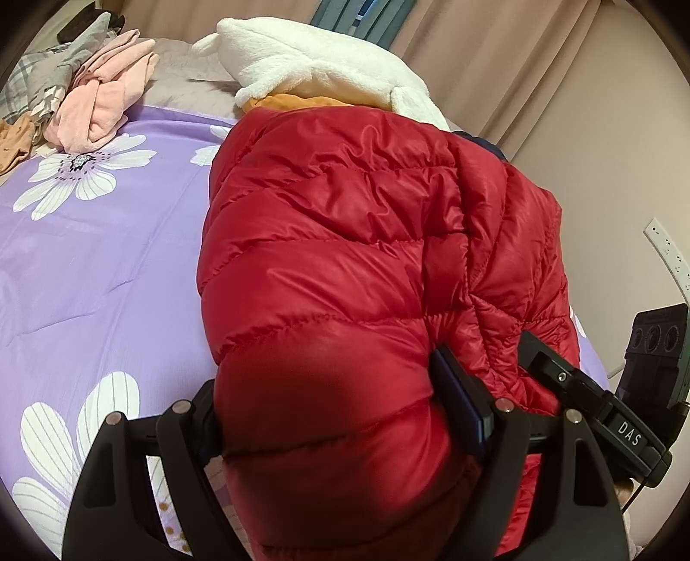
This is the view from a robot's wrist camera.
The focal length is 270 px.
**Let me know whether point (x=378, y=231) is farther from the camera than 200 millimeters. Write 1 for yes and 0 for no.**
0

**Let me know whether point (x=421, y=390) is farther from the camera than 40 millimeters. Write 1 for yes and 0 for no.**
1

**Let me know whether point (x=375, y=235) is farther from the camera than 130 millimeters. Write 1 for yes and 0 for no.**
0

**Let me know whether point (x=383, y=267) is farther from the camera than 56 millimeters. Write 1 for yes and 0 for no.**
1

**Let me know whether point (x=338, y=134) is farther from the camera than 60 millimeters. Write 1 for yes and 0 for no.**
1

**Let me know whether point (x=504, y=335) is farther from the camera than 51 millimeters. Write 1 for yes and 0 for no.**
1

